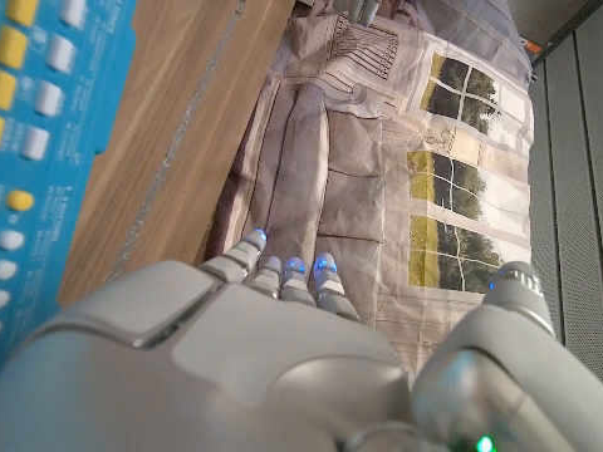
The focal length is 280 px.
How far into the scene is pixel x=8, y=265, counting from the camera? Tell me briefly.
11.4 centimeters or so.

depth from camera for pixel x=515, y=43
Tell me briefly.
Depth: 91.7 centimeters.

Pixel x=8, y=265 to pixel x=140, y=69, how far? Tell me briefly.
18.2 centimeters

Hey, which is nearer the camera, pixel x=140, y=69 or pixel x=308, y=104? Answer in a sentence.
Pixel x=140, y=69 is closer.

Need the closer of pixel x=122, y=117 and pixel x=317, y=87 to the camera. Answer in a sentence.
I'd say pixel x=122, y=117.

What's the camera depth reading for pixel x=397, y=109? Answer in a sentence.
I'd say 77.3 centimeters.

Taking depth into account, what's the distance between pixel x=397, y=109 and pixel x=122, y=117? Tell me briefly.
71.3 centimeters or so.

